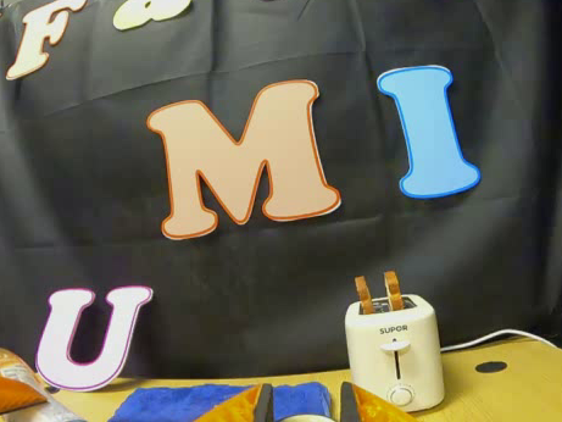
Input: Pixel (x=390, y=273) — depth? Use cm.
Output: about 57.1 cm
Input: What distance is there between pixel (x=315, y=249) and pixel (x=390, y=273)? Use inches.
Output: about 7.7 in
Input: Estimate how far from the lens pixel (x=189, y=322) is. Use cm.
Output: about 77.1 cm
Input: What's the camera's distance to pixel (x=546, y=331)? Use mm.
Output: about 616 mm
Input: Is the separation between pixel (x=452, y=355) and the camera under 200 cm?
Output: yes
